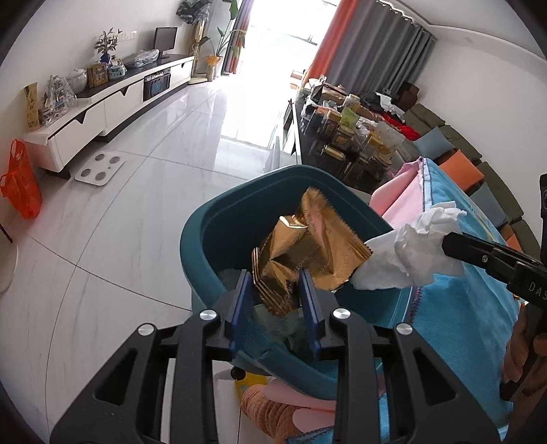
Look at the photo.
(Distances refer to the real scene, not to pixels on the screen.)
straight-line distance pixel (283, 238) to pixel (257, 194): 0.08 m
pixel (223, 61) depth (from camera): 2.40 m
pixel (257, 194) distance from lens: 0.20 m
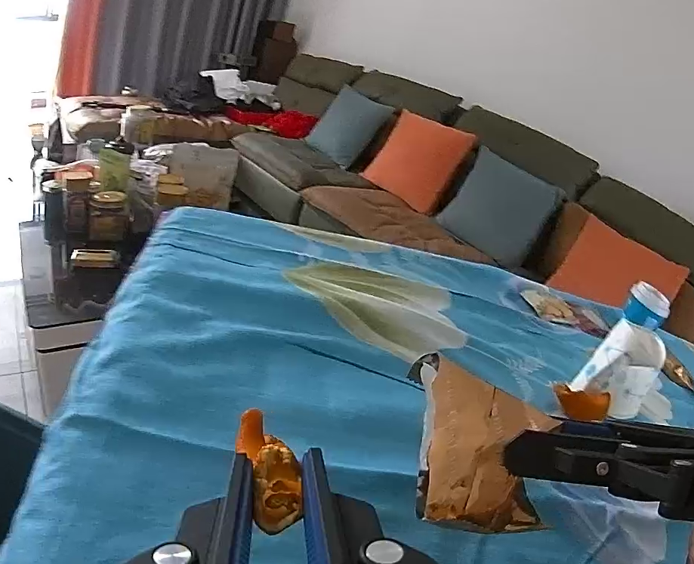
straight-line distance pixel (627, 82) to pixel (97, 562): 2.16 m
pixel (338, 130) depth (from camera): 2.28 m
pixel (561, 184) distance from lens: 1.68 m
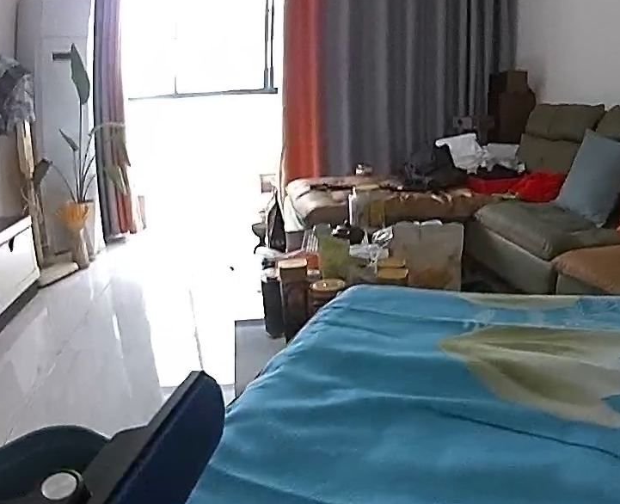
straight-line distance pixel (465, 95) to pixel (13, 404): 3.42 m
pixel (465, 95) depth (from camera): 3.64 m
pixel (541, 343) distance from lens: 0.37 m
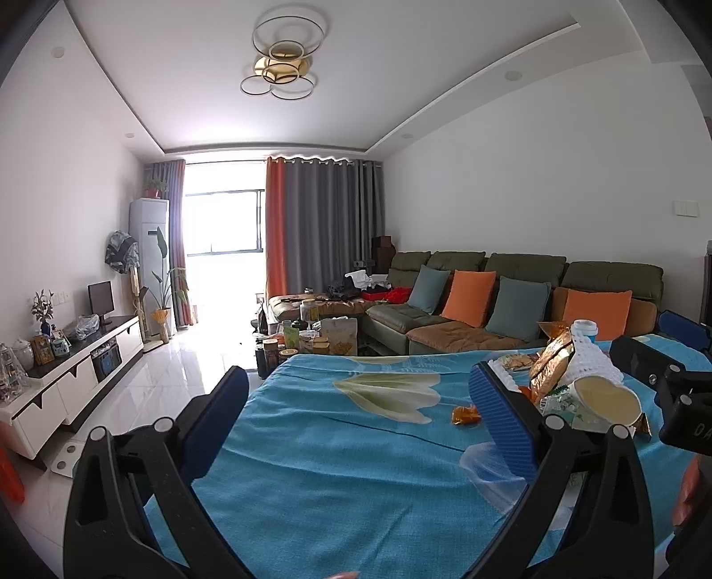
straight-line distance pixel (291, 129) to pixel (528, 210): 2.63 m
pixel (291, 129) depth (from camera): 2.75 m
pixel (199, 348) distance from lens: 2.48 m
